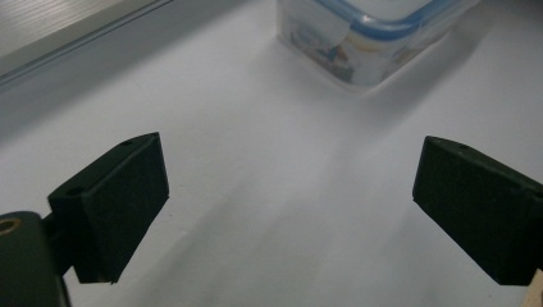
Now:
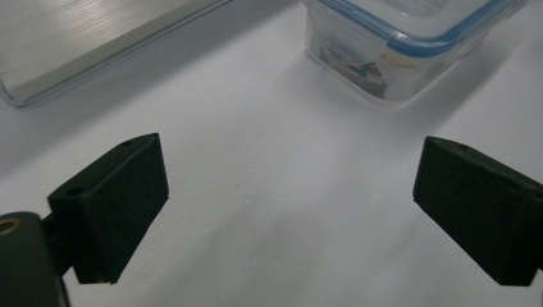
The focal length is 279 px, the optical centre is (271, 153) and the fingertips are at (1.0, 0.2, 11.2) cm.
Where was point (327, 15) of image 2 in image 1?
out of view
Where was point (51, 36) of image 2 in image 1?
out of view
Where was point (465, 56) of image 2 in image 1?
[432, 42]
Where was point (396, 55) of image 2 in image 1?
[361, 39]
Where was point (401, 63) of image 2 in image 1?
[366, 47]
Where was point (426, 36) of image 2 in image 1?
[389, 19]
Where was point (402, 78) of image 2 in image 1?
[369, 63]
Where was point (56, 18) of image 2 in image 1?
out of view
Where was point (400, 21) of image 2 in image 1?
[365, 3]
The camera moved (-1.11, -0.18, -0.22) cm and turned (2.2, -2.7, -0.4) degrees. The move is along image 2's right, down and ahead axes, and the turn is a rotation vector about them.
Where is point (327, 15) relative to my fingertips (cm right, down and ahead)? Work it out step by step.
Same point in image 1: out of view, so can't triangulate
Estimated depth ≈ 15.2 cm
Right of the camera = (x - centre x) * depth / focal length = (327 - 271) * 15.2 / 279 = 3.1 cm
Down from the camera = (y - centre y) * depth / focal length = (15 - 153) * 15.2 / 279 = -7.5 cm
Offset = (right, down, depth) - fingertips = (3.1, -7.5, 15.2) - (1.0, 0.2, 11.2) = (2.1, -7.7, 4.0) cm
Between the fingers? no
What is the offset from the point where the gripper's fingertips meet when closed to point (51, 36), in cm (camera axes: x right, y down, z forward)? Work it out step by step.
Same point in image 1: out of view, so can't triangulate
Estimated depth ≈ 19.2 cm
Right of the camera ≈ -15.3 cm
Down from the camera ≈ -8.2 cm
Offset = (right, down, depth) - fingertips = (-15.3, -8.2, 19.2) - (1.0, 0.2, 11.2) = (-16.3, -8.4, 8.0) cm
Between the fingers? no
